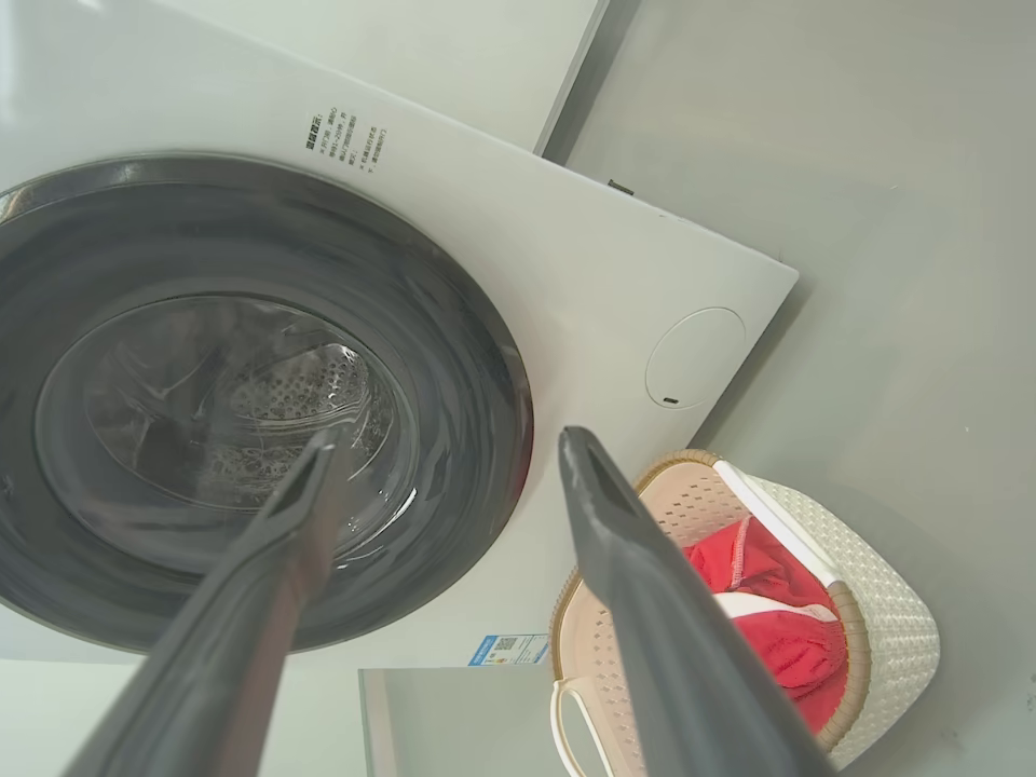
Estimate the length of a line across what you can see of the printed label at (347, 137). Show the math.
Real span ≈ 4.9 cm
Edges: (310, 123), (382, 151)
Span in the image = √((382 - 310)² + (151 - 123)²) = 77 px
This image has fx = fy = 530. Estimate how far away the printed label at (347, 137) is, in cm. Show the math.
Depth = focal length × real span / span in the image = 530 × 4.9 / 77 = 33.7 cm
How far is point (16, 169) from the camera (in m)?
0.319
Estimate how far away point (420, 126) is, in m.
0.363
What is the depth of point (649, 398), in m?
0.528
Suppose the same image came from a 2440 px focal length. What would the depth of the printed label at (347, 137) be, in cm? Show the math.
Depth = focal length × real span / span in the image = 2440 × 4.9 / 77 = 155.3 cm
